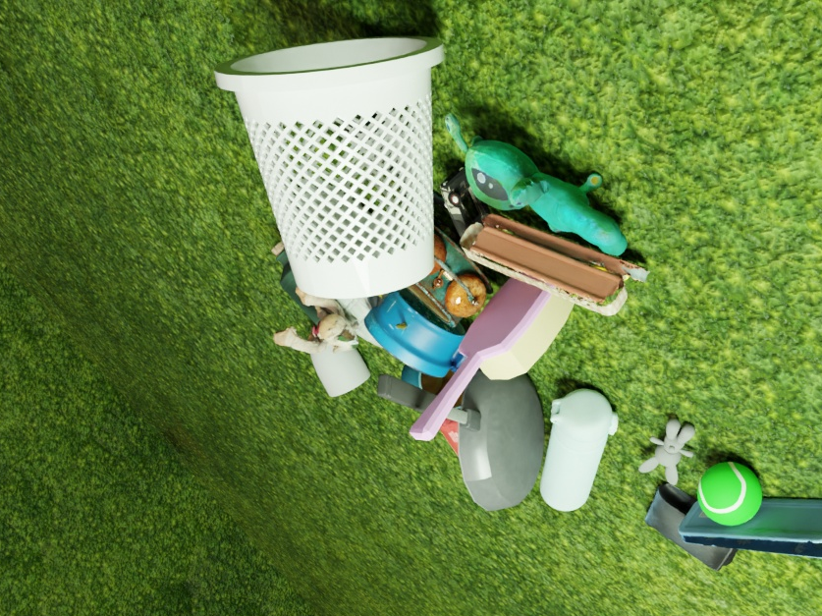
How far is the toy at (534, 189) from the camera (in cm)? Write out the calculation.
Edge pixels: (447, 114), (623, 253)
True size parallel to the image plane ≈ 20.2 cm
Size in pixels = √((623 - 447)² + (253 - 114)²) = 224 px
Focal length ≈ 900 px
Distance from the camera = focal length · true size / size in pixels = 900 · 20.2 / 224 = 81.2 cm
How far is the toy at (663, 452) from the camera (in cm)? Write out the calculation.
Edge pixels: (690, 423), (667, 482)
True size parallel to the image plane ≈ 6.9 cm
Size in pixels = √((690 - 667)² + (482 - 423)²) = 63 px
Distance from the camera = focal length · true size / size in pixels = 900 · 6.9 / 63 = 98.6 cm
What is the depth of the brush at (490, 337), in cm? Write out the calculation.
Edge pixels: (544, 289), (426, 440)
True size parallel to the image plane ≈ 19.2 cm
Size in pixels = √((544 - 426)² + (440 - 289)²) = 192 px
Distance from the camera = focal length · true size / size in pixels = 900 · 19.2 / 192 = 90.0 cm
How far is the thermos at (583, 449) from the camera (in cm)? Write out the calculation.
Edge pixels: (587, 388), (569, 511)
True size parallel to the image plane ≈ 15.0 cm
Size in pixels = √((587 - 569)² + (511 - 388)²) = 124 px
Distance from the camera = focal length · true size / size in pixels = 900 · 15.0 / 124 = 108.9 cm
